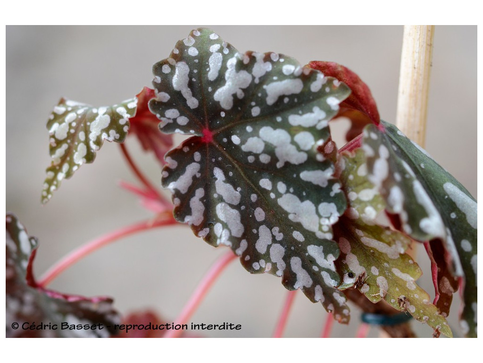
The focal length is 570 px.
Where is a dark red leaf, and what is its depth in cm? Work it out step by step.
Pixel: (45, 300)
Edge pixels: (6, 260), (94, 337)
Span in pixels = √((94 - 6)² + (337 - 260)²) = 117 px
True span ≈ 3.1 cm
Depth = focal length × true span / span in pixels = 570 × 3.1 / 117 = 15.1 cm
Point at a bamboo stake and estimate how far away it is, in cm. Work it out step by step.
Pixel: (413, 88)
Edge pixels: (387, 335), (418, 25)
Span in pixels = √((418 - 387)² + (335 - 25)²) = 312 px
True span ≈ 7.2 cm
Depth = focal length × true span / span in pixels = 570 × 7.2 / 312 = 13.2 cm
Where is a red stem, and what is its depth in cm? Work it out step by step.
Pixel: (97, 246)
Edge pixels: (37, 283), (170, 215)
Span in pixels = √((170 - 37)² + (283 - 215)²) = 149 px
True span ≈ 4.3 cm
Depth = focal length × true span / span in pixels = 570 × 4.3 / 149 = 16.4 cm
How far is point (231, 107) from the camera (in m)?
0.115
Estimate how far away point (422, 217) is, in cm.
10.1
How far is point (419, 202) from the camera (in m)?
0.103
